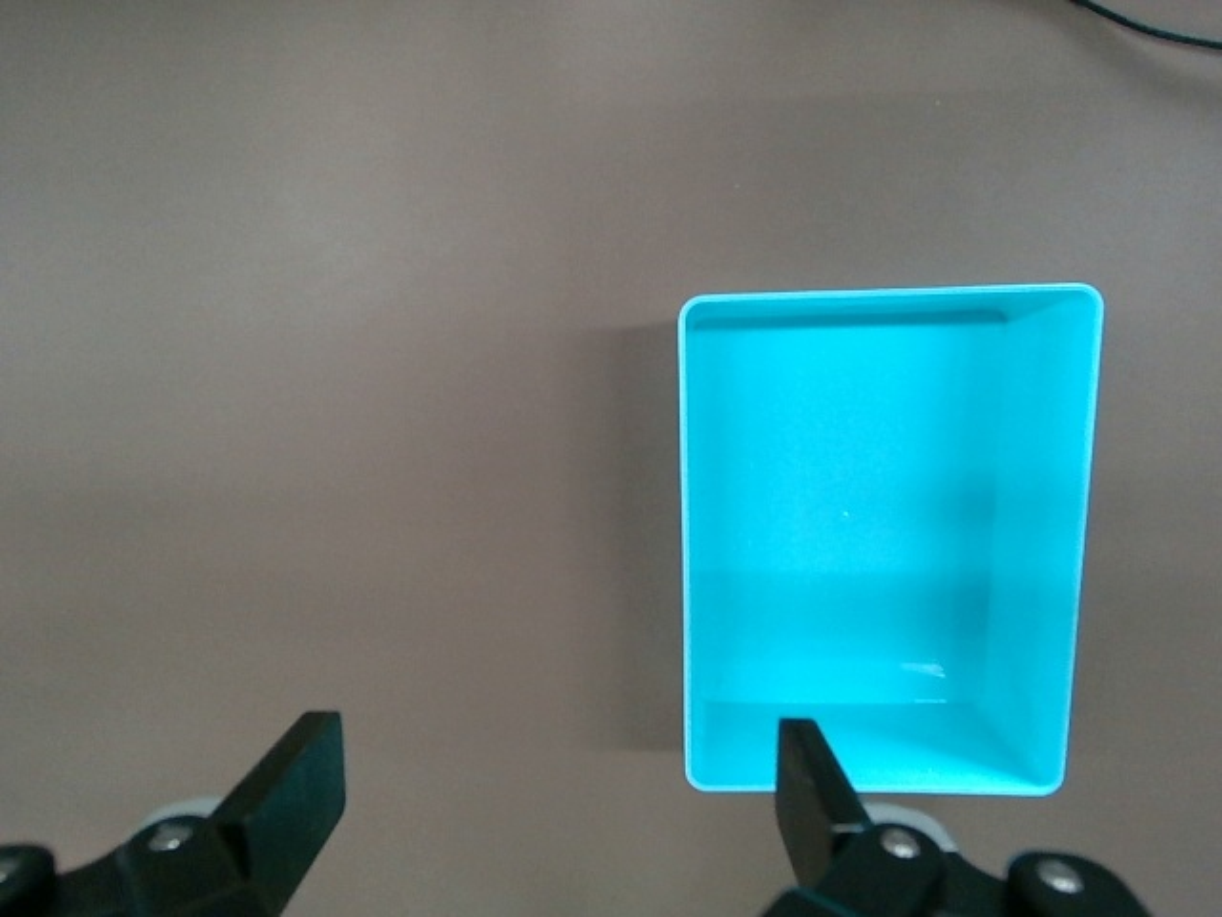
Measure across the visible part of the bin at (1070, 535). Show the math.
Actual span ≈ 26.3 cm
Opposite edges: (682, 540), (1083, 540)
Span in pixels = 1083 - 682 = 401 px
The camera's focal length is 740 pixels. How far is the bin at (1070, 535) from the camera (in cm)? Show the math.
Depth = focal length × actual span / span in pixels = 740 × 26.3 / 401 = 48.5 cm
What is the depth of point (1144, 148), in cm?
49.4
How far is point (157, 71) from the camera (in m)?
0.535
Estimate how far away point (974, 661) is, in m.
0.561
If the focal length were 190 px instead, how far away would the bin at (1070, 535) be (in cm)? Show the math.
Depth = focal length × actual span / span in pixels = 190 × 26.3 / 401 = 12.5 cm
